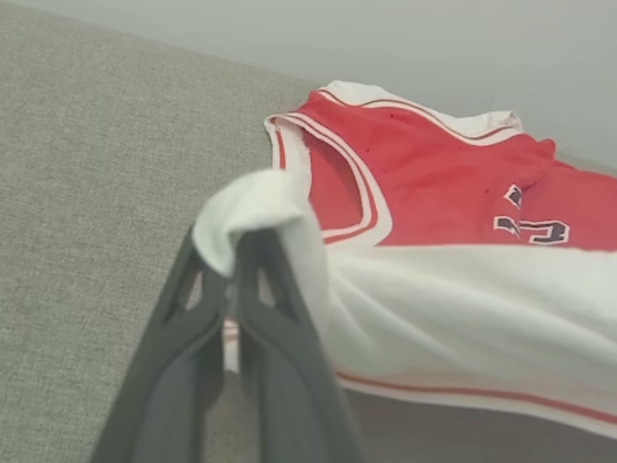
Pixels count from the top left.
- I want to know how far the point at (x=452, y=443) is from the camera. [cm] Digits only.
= 24.9
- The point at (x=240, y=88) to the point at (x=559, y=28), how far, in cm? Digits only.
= 40.9
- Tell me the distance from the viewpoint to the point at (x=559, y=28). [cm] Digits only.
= 62.7
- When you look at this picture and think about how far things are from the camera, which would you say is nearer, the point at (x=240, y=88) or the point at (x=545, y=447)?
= point at (x=545, y=447)
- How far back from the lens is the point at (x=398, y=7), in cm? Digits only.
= 60.3
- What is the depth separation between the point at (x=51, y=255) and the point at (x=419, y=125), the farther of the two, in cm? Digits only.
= 15.5
